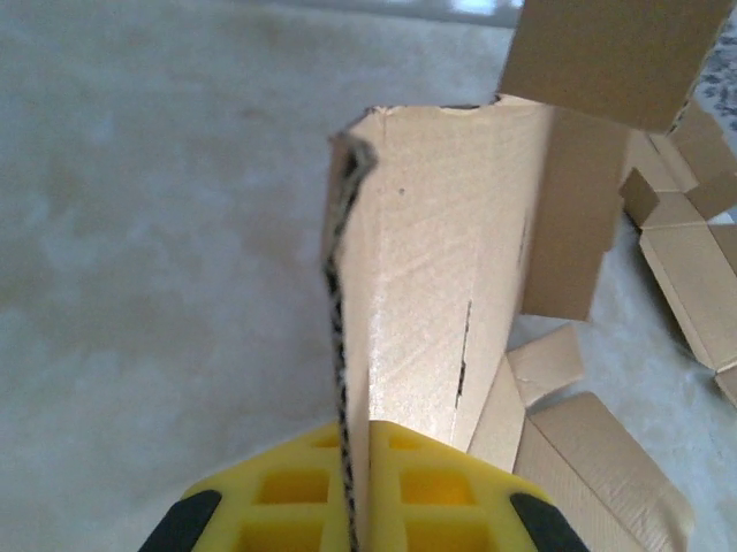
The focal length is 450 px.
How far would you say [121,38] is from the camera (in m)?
0.294

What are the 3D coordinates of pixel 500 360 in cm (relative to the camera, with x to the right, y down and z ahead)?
(8.8, 5.1, 28.6)

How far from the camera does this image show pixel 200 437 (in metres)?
0.215

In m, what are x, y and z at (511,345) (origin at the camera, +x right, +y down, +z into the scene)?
(0.107, 0.047, 0.322)

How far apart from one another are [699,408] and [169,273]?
43.6 centimetres

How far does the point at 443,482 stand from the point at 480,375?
159mm

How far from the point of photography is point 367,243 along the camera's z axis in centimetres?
6.8

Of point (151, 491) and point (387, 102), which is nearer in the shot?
point (151, 491)

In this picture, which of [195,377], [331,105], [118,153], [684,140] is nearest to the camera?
[195,377]

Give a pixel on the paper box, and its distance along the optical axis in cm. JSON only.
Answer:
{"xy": [439, 266], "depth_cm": 11.5}

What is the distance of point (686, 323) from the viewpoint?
431mm

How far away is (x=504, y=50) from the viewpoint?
0.516 metres

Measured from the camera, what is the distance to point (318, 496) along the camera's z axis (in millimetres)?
73

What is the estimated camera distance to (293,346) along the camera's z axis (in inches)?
10.00

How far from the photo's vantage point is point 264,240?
275mm

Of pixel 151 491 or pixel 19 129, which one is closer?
pixel 151 491

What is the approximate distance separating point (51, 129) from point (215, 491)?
263mm

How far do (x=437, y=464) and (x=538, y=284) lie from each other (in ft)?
0.895
